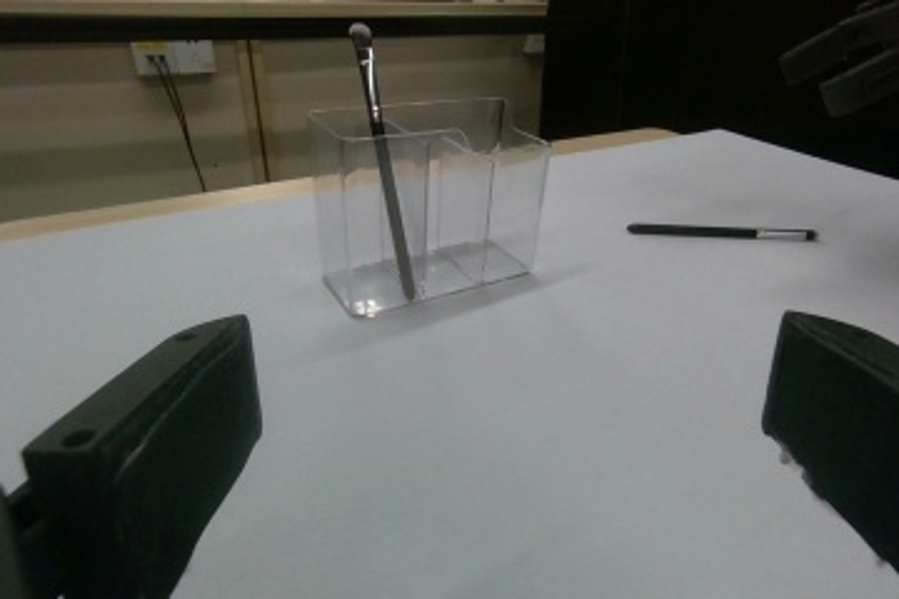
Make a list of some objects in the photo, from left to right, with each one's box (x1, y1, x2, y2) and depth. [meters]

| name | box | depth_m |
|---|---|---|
| white wall socket | [130, 40, 217, 75] | 1.257 |
| clear plastic organizer | [310, 97, 549, 317] | 0.293 |

